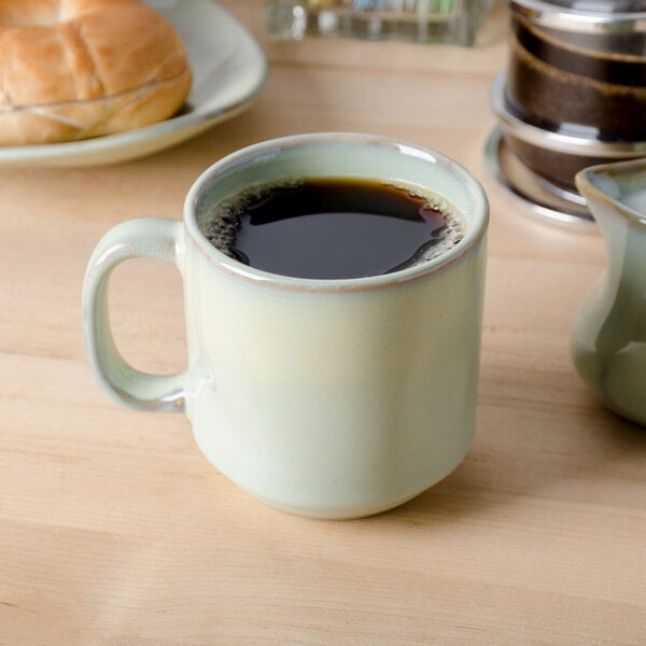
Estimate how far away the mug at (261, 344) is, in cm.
50.5
